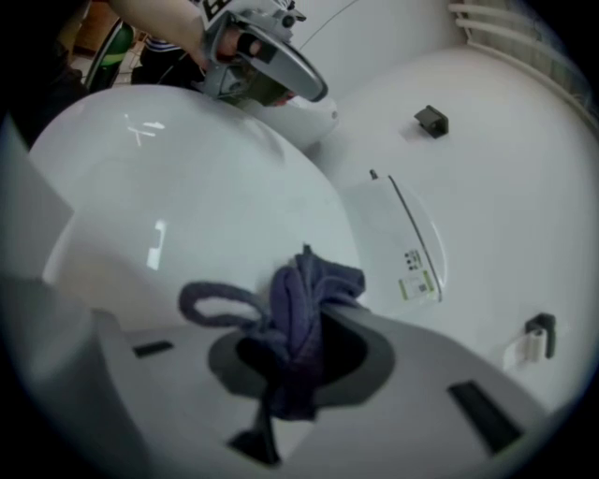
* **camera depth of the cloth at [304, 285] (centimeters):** 9.9
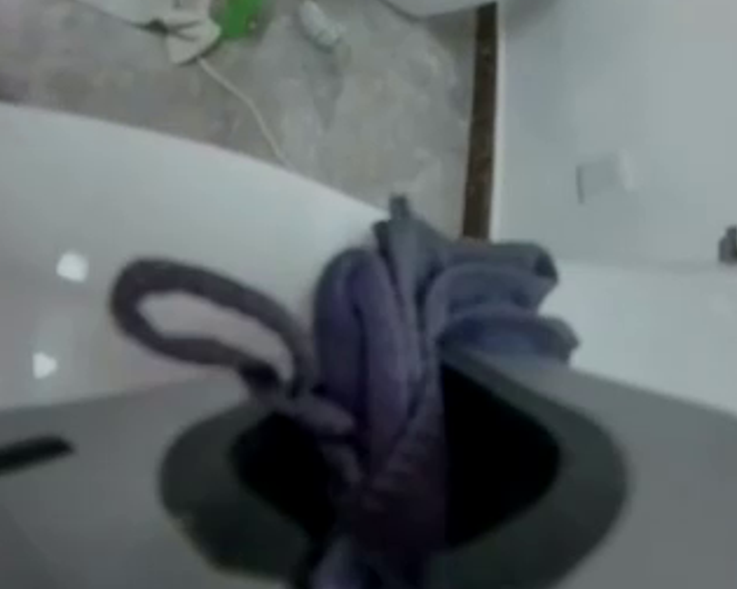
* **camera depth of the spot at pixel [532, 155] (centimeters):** 69.7
